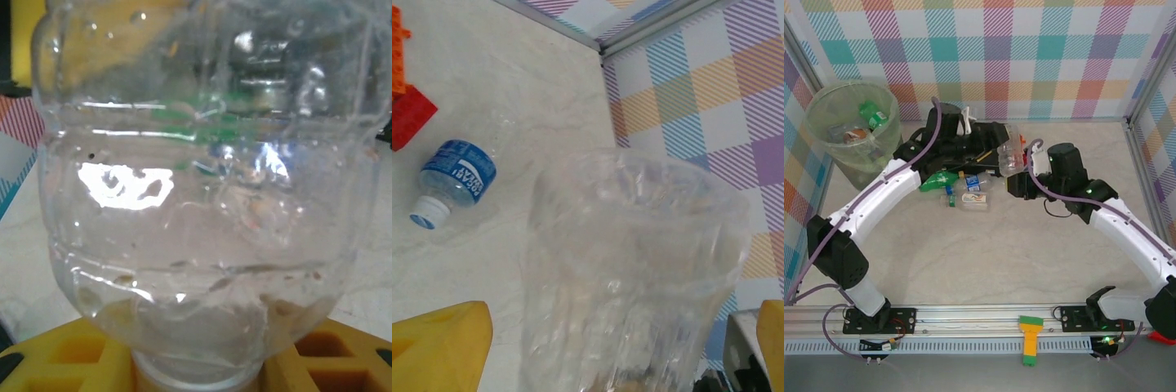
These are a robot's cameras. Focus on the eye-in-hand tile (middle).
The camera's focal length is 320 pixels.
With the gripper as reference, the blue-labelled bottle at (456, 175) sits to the left.
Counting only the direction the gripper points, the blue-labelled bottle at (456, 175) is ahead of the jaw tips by 226 millimetres.
